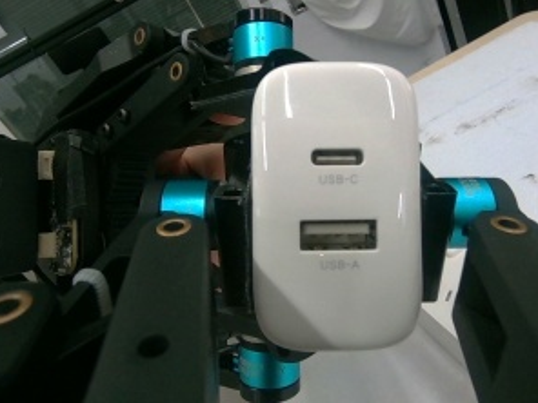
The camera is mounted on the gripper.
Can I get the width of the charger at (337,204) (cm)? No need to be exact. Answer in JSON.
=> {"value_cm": 3}
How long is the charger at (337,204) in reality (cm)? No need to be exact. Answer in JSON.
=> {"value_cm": 6}
